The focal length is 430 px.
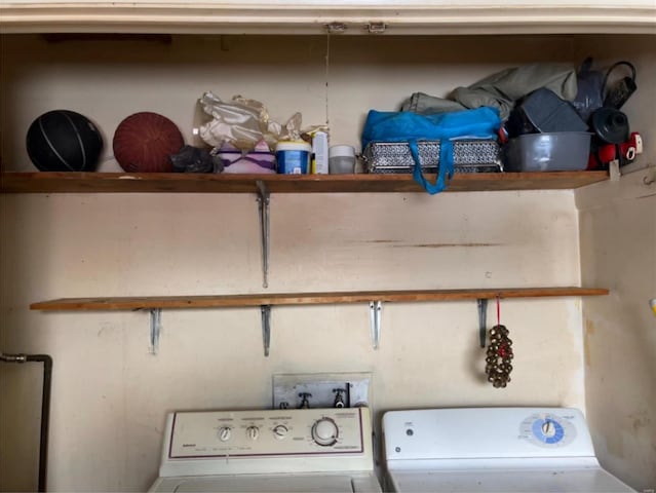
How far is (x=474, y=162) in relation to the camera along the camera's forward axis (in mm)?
1401

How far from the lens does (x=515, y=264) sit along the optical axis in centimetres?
167

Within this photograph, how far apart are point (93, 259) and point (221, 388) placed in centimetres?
67

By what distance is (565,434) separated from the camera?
55.5 inches

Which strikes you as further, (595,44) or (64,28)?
(595,44)

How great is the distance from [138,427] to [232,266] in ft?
2.21

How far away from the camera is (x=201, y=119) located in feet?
5.33

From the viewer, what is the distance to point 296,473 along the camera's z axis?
51.0 inches

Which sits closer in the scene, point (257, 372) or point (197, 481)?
point (197, 481)

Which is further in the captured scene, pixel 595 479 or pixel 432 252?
pixel 432 252

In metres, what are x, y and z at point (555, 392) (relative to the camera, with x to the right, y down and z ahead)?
(0.87, 0.56, 1.65)

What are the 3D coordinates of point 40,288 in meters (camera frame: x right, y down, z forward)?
(-1.04, 0.15, 1.57)

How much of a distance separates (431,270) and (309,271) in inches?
18.4

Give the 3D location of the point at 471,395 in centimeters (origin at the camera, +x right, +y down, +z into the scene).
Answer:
(54, 56, 163)

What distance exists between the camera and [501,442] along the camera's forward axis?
55.0 inches

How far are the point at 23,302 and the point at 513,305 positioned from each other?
5.96 feet

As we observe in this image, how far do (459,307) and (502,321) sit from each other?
176 mm

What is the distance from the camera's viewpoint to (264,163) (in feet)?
4.66

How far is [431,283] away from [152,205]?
3.59ft

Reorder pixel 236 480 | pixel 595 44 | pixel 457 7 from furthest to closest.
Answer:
pixel 595 44, pixel 236 480, pixel 457 7

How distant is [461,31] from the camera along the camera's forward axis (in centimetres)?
87

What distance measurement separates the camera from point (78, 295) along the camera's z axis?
62.1 inches

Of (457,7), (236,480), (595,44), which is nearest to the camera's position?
(457,7)
